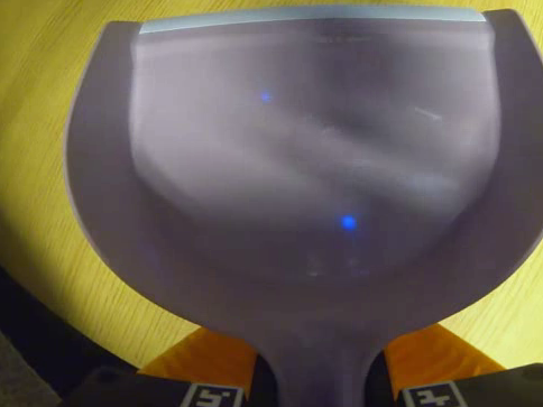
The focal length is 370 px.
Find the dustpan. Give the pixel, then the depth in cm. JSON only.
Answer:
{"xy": [318, 155], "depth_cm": 15.8}

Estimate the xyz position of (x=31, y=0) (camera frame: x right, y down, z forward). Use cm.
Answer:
(-20.8, -17.0, 20.1)

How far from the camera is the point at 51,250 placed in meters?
0.209

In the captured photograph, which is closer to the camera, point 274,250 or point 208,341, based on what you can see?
point 208,341

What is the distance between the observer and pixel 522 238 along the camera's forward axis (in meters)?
0.110

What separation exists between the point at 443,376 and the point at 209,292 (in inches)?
3.60

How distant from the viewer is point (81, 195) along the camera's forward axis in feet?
0.440

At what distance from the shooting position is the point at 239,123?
16.2cm

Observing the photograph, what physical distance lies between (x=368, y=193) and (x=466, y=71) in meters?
0.082

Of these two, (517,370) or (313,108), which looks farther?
(313,108)

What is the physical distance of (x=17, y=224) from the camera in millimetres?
214

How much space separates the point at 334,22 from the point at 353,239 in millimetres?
114

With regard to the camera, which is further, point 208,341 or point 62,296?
point 62,296

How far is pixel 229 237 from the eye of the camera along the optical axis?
163mm

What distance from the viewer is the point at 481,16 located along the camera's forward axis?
132 mm

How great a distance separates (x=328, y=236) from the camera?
15.9 centimetres

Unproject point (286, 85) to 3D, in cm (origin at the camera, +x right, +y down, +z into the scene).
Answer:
(0.6, -6.1, 15.7)
